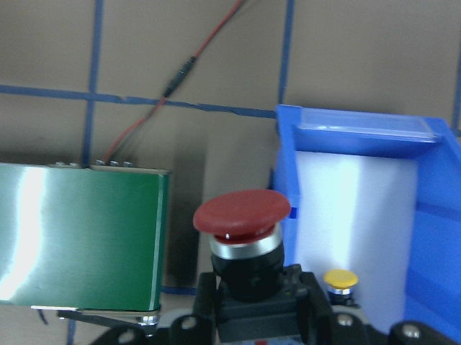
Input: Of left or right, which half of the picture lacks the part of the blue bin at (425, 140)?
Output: Left.
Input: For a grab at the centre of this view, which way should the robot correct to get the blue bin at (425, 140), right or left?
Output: Right.
